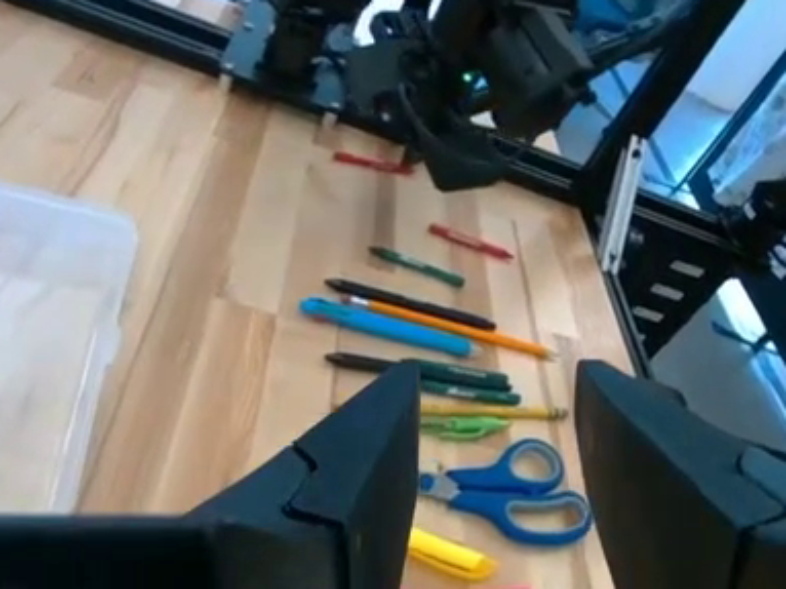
<question>Moving the black pen at (343, 286) toward the blue-handled scissors at (489, 491): up or down, as seen in the picture?</question>
<answer>down</answer>
<question>hey, in this photo is the black pen at (343, 286) on the left or right side of the blue-handled scissors at (489, 491)?</question>
<answer>left</answer>
<question>gripper goes 40 cm forward, fingertips short of the blue-handled scissors at (489, 491)? Reply YES or NO.</question>
<answer>NO</answer>
